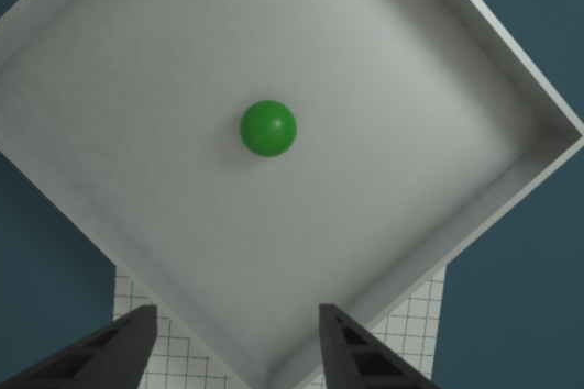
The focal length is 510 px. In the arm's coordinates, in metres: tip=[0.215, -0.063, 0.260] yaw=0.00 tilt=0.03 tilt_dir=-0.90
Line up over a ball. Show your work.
Ball: at (267, 129)
Going straight down, the gripper lands at: (257, 171)
Offset right in the picture ≈ 0.008 m
Offset up in the picture ≈ 0.035 m
Picture right, in the arm's axes = (cos(yaw), sin(yaw)) = (cos(0.00), sin(0.00)) = (1.000, 0.000)
Picture up, in the arm's axes = (-sin(yaw), cos(yaw)) = (0.000, 1.000)
Move = offset right × picture right + offset up × picture up = 0.008 × (1.000, 0.000) + 0.035 × (0.000, 1.000) = (0.008, 0.035) m
New position = tip + move = (0.215, -0.063) + (0.008, 0.035) = (0.223, -0.028) m
Distance to move = √(0.008² + 0.035²) = 0.036 m
Lined up before moving (within 0.02 m)? 0.036 ≥ 0.02, so no
